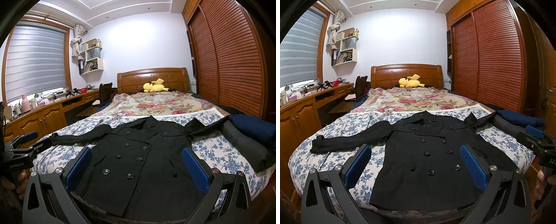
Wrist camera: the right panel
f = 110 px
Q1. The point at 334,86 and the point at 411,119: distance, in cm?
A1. About 160.1 cm.

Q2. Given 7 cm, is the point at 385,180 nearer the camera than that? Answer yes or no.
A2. no

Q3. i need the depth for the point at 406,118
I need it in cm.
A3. The depth is 44.7 cm.

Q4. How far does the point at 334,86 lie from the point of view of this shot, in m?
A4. Roughly 1.292 m from the viewpoint.

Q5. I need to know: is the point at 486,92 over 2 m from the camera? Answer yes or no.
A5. no

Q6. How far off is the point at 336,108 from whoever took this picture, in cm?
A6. It's roughly 119.5 cm from the lens.

